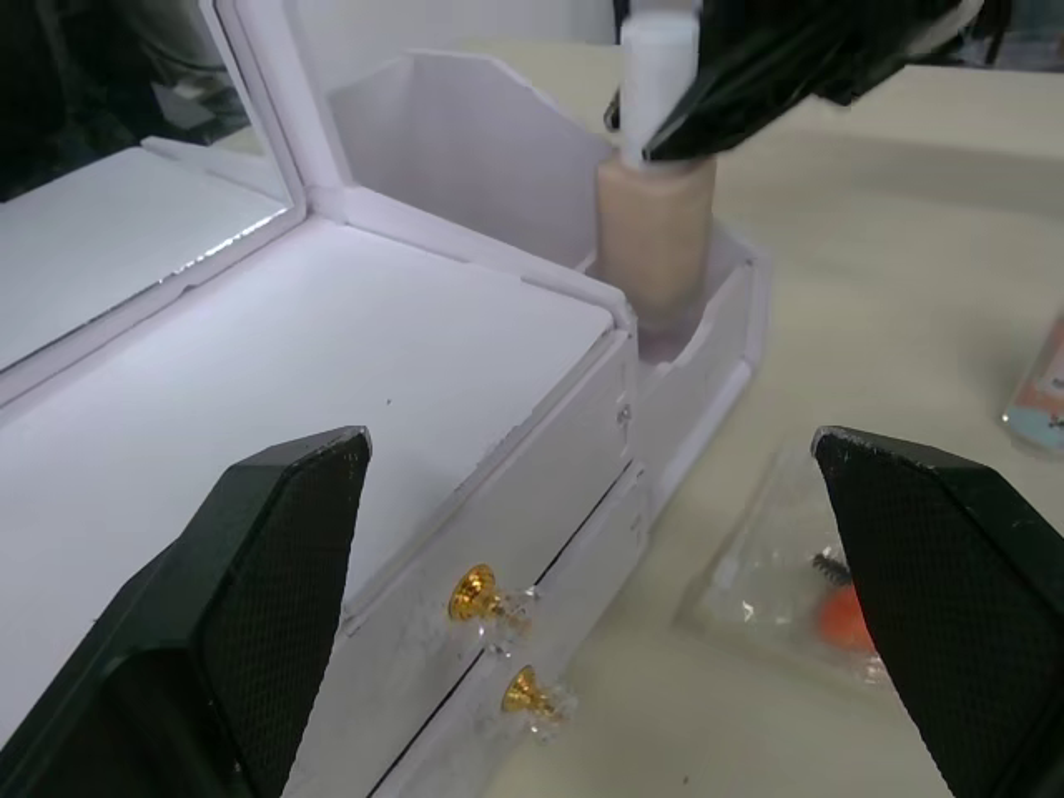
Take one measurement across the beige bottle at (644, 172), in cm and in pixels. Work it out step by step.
Physical size ≈ 4.1 cm
Edge pixels: (597, 172), (714, 172)
Size in pixels = 714 - 597 = 117 px
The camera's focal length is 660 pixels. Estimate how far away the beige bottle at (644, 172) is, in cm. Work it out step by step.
Distance = focal length × physical size / size in pixels = 660 × 4.1 / 117 = 23.1 cm
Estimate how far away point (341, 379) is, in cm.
16.9
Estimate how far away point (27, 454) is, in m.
0.165
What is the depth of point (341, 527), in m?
0.088
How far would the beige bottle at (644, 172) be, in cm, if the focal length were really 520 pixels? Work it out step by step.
Distance = focal length × physical size / size in pixels = 520 × 4.1 / 117 = 18.2 cm
